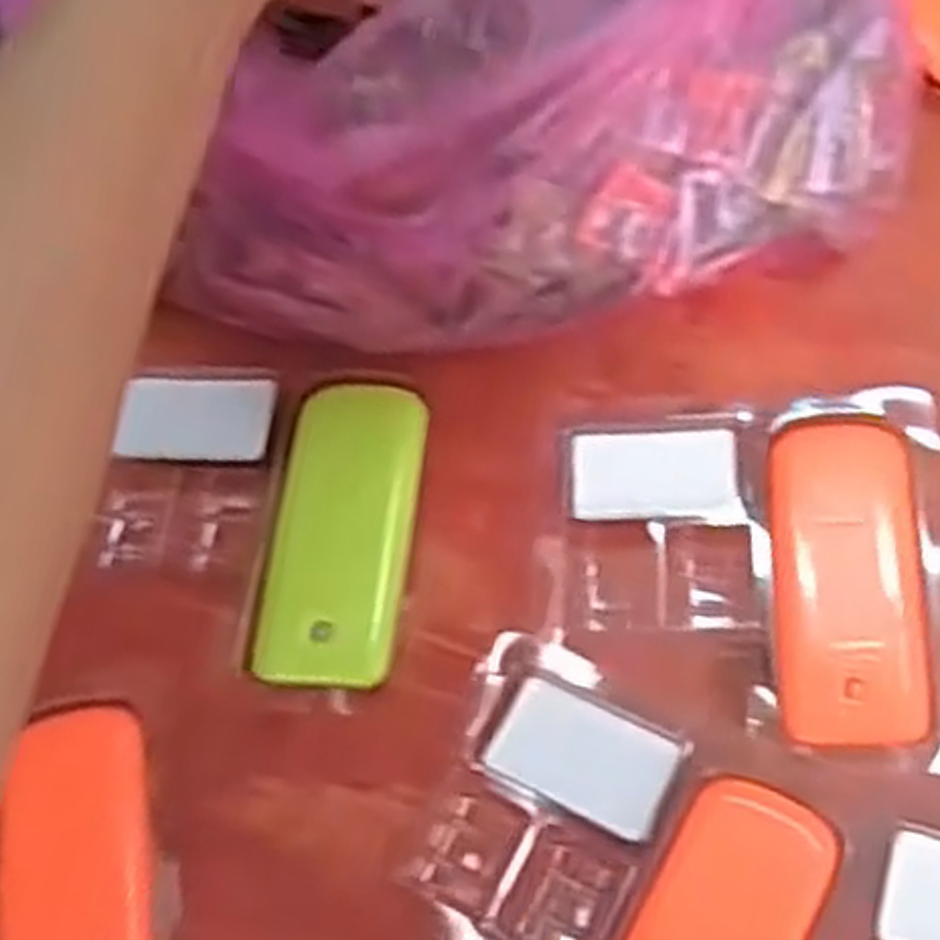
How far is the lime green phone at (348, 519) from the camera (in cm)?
44.3
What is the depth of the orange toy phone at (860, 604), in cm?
42.7
